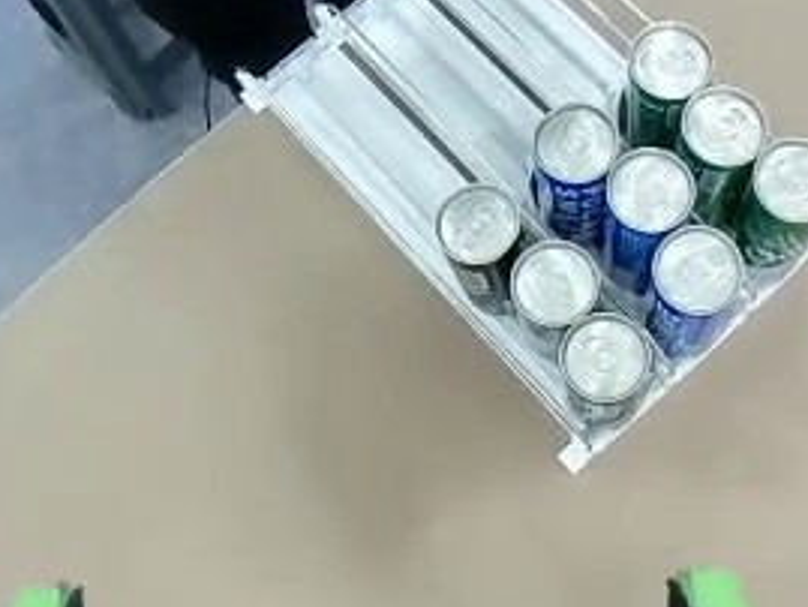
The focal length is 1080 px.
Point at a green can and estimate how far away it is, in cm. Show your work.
Pixel: (725, 130)
Endpoints: (697, 191), (740, 91)
Apparent span = √((740 - 697)² + (191 - 91)²) = 109 px
Real span ≈ 6.5 cm
Depth = focal length × real span / apparent span = 1080 × 6.5 / 109 = 64.4 cm
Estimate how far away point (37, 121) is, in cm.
189.3
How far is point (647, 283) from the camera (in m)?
0.668
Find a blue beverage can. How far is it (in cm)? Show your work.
Pixel: (578, 145)
Endpoints: (536, 167), (607, 180)
Apparent span = √((607 - 536)² + (180 - 167)²) = 72 px
Real span ≈ 4.2 cm
Depth = focal length × real span / apparent span = 1080 × 4.2 / 72 = 63.0 cm
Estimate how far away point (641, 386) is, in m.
0.606
